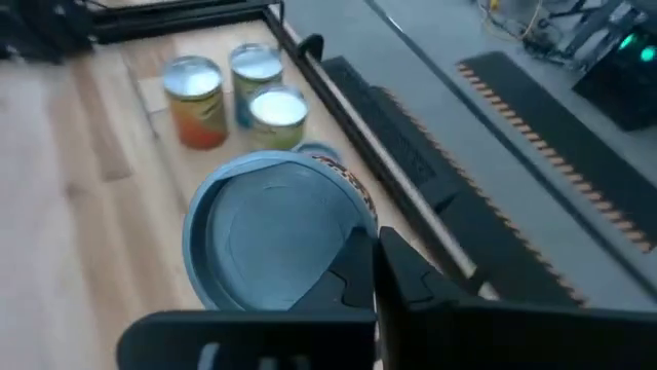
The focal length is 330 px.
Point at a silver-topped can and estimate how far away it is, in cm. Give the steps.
Pixel: (277, 103)
Edge pixels: (252, 117), (305, 117)
Apparent span = 305 - 252 = 53 px
True span ~ 6.2 cm
Depth = focal length * true span / apparent span = 330 * 6.2 / 53 = 38.6 cm
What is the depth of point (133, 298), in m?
0.387
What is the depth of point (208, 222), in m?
0.119
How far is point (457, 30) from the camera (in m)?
2.663
